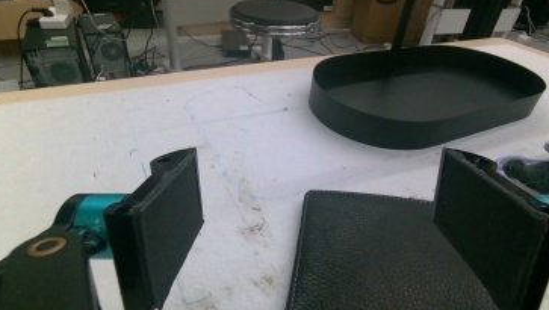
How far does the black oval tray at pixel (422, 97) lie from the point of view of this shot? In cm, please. Approx. 38.1 cm
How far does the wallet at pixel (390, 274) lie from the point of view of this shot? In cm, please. Approx. 17.7 cm
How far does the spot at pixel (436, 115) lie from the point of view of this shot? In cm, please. Approx. 34.7 cm
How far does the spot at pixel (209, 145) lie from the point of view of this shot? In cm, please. Approx. 27.9 cm
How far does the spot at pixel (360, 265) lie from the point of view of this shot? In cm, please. Approx. 18.1 cm
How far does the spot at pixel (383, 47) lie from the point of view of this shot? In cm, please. Approx. 255.9 cm
